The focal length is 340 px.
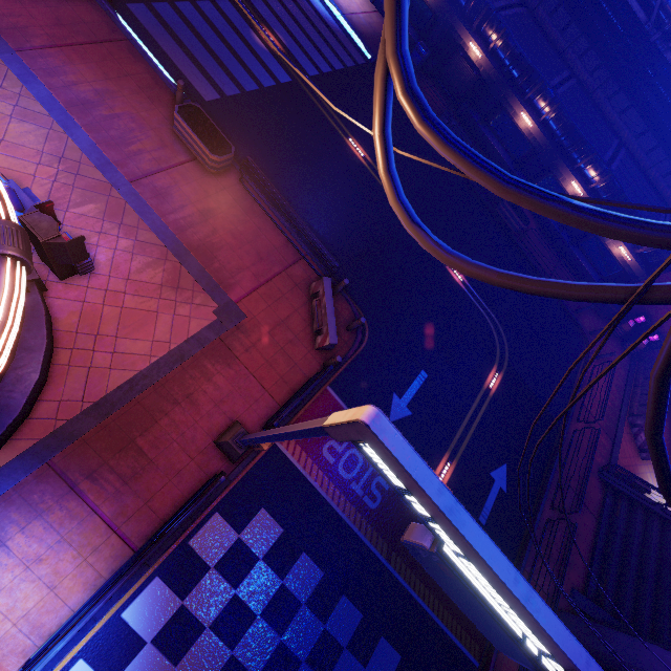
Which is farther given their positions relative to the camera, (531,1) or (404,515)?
(531,1)

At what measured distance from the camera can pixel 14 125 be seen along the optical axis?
9.58 metres

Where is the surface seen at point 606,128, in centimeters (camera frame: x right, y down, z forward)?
(1385, -1058, 1714)

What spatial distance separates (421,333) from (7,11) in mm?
17857

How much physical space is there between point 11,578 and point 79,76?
46.4ft

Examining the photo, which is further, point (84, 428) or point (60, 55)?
point (60, 55)

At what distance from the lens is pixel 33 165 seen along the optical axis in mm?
9500

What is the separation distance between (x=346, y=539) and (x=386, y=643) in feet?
10.5

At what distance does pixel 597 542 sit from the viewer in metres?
15.6

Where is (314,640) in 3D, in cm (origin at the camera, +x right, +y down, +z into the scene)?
(-60, 850, 936)

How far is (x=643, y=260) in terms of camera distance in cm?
2130

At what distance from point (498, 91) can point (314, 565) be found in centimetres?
2579

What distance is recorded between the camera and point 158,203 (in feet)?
35.7

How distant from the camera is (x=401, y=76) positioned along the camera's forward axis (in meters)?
3.07

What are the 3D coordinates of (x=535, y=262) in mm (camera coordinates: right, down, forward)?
(12557, -4581, 21094)

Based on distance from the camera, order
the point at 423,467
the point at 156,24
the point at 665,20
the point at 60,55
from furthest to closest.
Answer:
the point at 665,20 > the point at 156,24 > the point at 60,55 > the point at 423,467

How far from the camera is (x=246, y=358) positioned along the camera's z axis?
1069 cm

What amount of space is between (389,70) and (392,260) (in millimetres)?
12313

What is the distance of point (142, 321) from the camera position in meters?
9.59

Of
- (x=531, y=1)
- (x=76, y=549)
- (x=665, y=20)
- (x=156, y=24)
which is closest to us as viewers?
(x=76, y=549)

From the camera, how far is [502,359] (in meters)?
17.0

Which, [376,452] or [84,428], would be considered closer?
[376,452]

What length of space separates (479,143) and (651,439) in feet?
80.6
